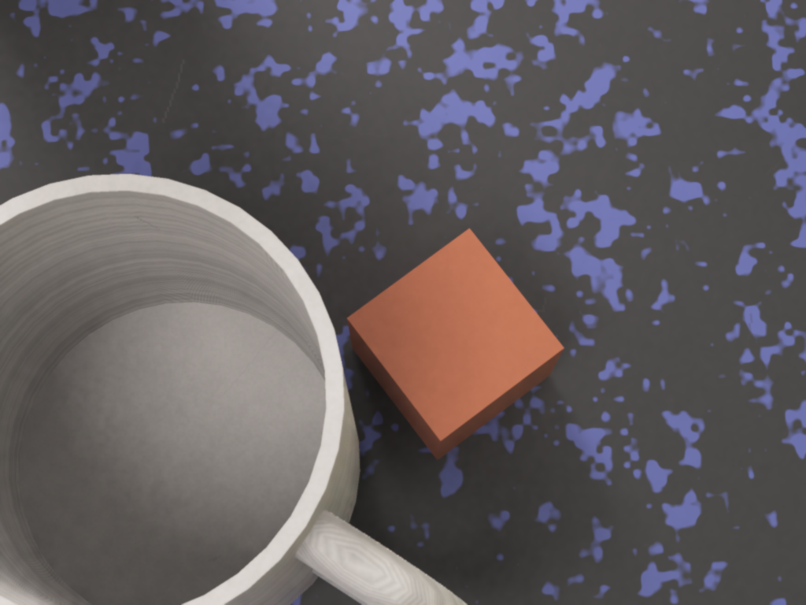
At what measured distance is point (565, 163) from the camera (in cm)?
36.4

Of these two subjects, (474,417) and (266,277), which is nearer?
(266,277)

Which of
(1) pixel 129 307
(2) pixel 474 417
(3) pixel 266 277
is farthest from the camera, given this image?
(1) pixel 129 307

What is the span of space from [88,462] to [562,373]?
10.9cm

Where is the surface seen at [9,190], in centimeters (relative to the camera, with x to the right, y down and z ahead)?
(-9.3, -2.6, 36.3)

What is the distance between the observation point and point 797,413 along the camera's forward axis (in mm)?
351

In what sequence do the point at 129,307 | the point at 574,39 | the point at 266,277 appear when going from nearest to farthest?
the point at 266,277 < the point at 129,307 < the point at 574,39

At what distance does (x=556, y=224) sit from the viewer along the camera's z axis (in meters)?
0.361

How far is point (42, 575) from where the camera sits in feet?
1.051

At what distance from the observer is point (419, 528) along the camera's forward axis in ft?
1.133

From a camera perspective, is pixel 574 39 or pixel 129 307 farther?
pixel 574 39

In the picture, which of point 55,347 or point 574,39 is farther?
point 574,39

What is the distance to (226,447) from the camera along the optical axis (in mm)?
345

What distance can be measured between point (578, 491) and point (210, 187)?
0.111 meters

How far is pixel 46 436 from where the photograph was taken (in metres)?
0.346

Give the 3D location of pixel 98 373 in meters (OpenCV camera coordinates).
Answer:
(-0.069, 0.016, 0.349)

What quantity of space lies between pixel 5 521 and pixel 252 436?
57 millimetres

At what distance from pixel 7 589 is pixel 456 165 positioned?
0.492ft

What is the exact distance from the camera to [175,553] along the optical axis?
0.340 meters

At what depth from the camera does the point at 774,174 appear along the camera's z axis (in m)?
0.364

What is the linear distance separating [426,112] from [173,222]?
0.328ft

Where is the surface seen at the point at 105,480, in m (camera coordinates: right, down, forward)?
(-0.066, 0.040, 0.344)

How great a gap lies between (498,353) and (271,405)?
5.7 cm
